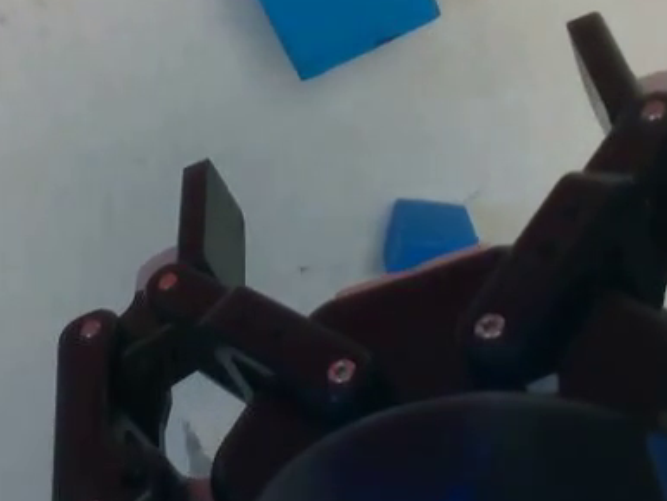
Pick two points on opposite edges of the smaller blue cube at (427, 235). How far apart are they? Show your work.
Actual size: about 3.7 cm
Endpoints: (384, 235), (476, 235)
Size in pixels = 476 - 384 = 92 px
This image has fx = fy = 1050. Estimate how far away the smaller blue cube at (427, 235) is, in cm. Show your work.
Distance from the camera = focal length * actual size / size in pixels = 1050 * 3.7 / 92 = 42.2 cm
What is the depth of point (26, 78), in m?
0.396
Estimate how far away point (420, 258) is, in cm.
40.6
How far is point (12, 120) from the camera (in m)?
0.406
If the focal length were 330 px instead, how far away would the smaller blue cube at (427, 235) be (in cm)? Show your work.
Distance from the camera = focal length * actual size / size in pixels = 330 * 3.7 / 92 = 13.3 cm
